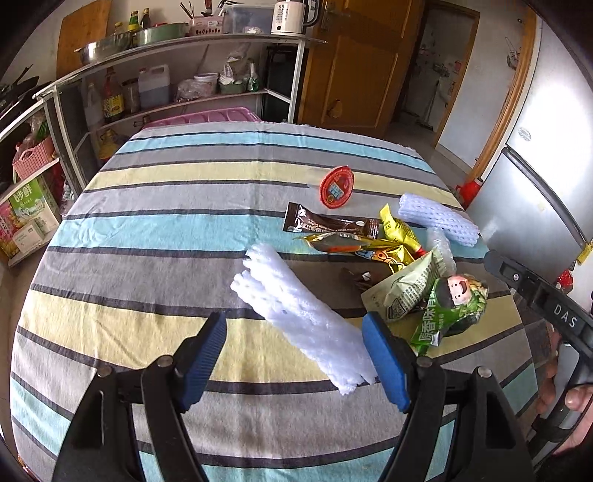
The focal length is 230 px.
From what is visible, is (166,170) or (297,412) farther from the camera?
(166,170)

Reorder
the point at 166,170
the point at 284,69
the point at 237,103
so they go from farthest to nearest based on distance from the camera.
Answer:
the point at 237,103, the point at 284,69, the point at 166,170

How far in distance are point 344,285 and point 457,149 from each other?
104.07 inches

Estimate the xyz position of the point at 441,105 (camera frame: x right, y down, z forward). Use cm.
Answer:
(224.5, -226.2, 233.9)

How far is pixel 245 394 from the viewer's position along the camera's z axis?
117 mm

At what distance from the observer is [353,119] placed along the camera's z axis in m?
1.225

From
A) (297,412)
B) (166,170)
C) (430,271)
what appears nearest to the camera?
(297,412)

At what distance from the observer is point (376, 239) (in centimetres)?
17.8

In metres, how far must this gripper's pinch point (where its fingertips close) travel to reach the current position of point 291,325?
0.012

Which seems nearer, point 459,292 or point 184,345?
point 184,345

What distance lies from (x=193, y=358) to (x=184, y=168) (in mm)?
250

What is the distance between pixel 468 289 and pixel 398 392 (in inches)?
3.98

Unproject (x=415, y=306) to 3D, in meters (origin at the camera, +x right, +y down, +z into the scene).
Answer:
(0.096, 0.040, 0.157)

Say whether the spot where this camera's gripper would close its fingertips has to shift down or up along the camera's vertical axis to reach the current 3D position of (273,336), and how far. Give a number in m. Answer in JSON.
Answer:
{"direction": "down", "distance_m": 0.019}

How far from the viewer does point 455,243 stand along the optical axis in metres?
0.232

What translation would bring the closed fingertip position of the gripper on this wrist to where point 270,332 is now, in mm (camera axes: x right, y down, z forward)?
(-15, 17, 15)

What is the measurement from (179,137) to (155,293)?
28.4cm

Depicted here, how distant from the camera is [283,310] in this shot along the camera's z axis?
0.143 meters

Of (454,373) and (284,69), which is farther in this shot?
(284,69)

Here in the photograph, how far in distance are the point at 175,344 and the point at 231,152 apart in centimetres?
25.4

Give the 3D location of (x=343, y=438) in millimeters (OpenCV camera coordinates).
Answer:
(31, 113, 105)

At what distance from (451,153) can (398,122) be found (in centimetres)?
86.0

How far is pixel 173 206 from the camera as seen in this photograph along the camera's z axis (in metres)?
0.206

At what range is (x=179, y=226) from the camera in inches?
7.51

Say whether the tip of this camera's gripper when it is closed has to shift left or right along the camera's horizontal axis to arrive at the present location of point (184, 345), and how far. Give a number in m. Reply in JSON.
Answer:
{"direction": "left", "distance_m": 0.044}

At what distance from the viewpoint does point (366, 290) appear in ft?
0.526

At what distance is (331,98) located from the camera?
1.041 meters
